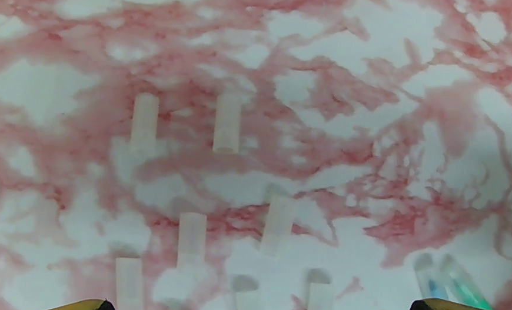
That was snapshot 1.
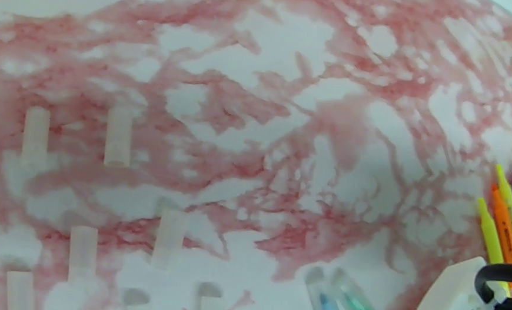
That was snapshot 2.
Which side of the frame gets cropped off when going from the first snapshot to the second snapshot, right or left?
left

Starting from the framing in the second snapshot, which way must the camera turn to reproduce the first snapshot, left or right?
left

